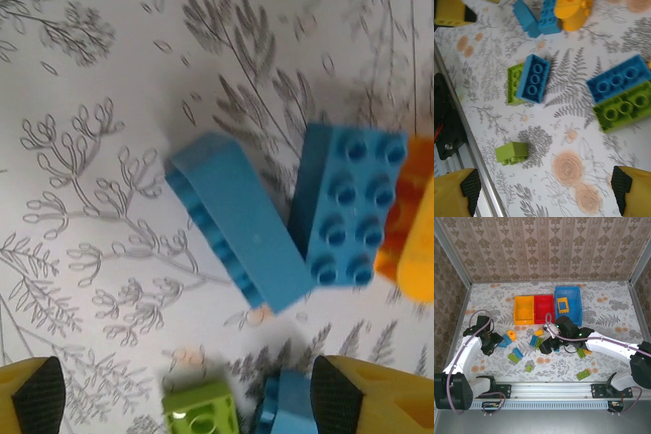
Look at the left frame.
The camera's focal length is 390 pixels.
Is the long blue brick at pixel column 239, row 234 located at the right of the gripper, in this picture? Yep.
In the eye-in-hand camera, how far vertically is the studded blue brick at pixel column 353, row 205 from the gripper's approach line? Up: 0.6 in.
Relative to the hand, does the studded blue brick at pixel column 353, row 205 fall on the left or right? Right.
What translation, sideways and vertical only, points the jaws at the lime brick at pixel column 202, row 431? Right: 0.3 in / down: 3.5 in.
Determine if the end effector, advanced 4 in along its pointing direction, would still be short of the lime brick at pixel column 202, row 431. Nope.
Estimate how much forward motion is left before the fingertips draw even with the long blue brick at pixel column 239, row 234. 1.8 in.
